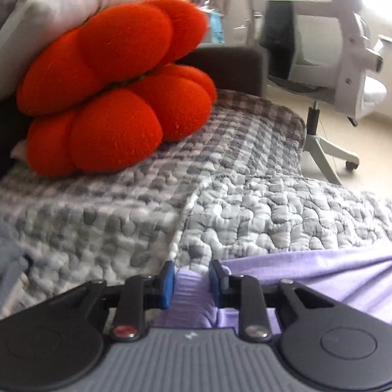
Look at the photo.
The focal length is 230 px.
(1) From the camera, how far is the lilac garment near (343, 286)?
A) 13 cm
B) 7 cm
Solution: A
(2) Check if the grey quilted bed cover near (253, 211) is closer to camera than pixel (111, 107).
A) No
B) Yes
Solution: B
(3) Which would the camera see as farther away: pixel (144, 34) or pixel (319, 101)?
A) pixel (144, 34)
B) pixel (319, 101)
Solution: B
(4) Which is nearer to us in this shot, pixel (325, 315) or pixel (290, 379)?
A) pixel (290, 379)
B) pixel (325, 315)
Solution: A
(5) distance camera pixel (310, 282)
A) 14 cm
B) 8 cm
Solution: A
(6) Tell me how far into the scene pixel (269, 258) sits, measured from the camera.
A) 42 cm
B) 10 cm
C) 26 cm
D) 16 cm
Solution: D
